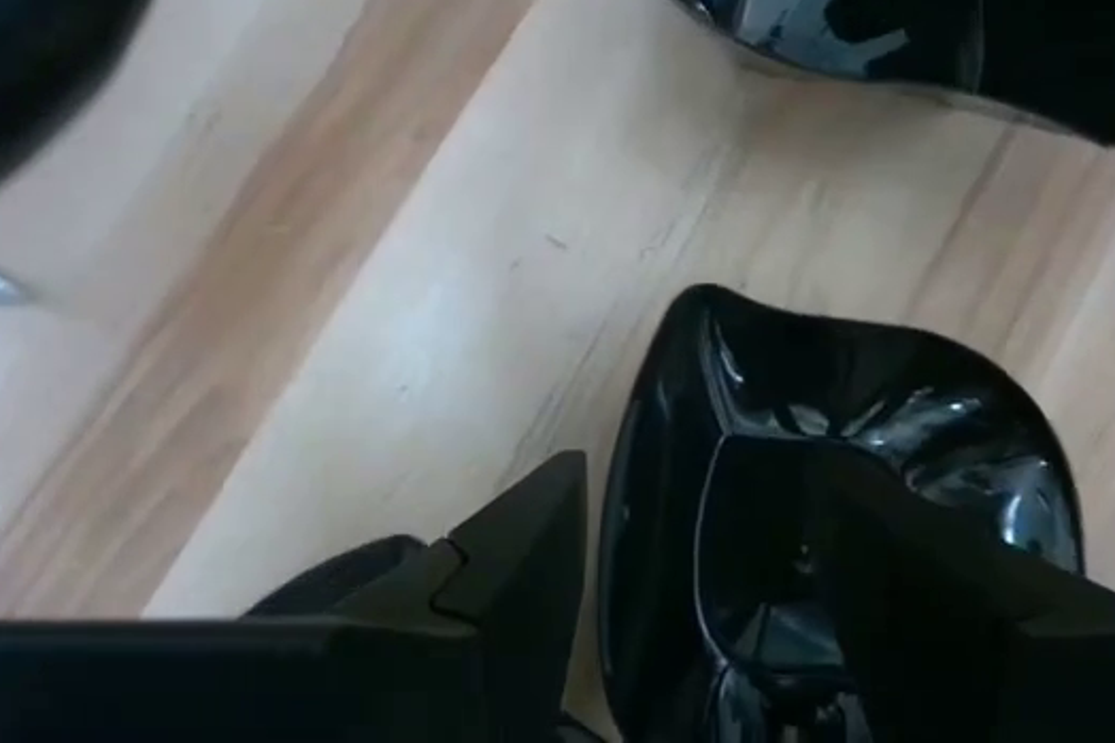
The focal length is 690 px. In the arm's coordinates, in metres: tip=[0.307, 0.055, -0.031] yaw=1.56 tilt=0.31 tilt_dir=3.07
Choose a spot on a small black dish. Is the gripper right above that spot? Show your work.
Small black dish: at (720, 650)
Going straight down, the gripper lands at: (697, 480)
Error right in the picture ≈ 0.003 m
Error up in the picture ≈ -0.027 m
Picture right, in the arm's axes = (cos(yaw), sin(yaw)) = (cos(1.56), sin(1.56)) = (0.011, 1.000)
Picture up, in the arm's axes = (-sin(yaw), cos(yaw)) = (-1.000, 0.011)
Move = error right × picture right + error up × picture up = 0.003 × (0.011, 1.000) + (-0.027) × (-1.000, 0.011) = (0.027, 0.003) m
New position = tip + move = (0.307, 0.055) + (0.027, 0.003) = (0.334, 0.058) m
Distance to move = √(0.027² + 0.003²) = 0.027 m
Lined up (within 0.02 m)? 0.027 ≥ 0.02, so no
